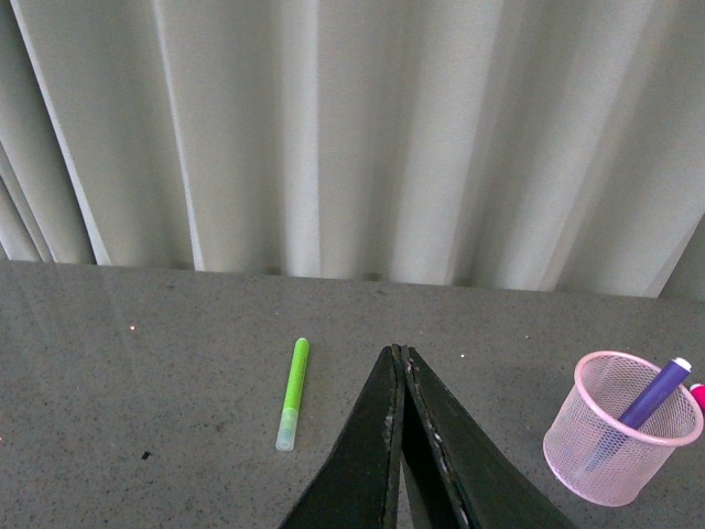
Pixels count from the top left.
Input: How far is pixel 518,417 from me, looking through this camera? (Unit: m)
Output: 0.436 m
Input: Camera distance of pixel 261,346? (Unit: m)
Output: 0.496 m
Input: How far does the camera sit from pixel 0,367? (Unit: m)
Output: 0.449 m
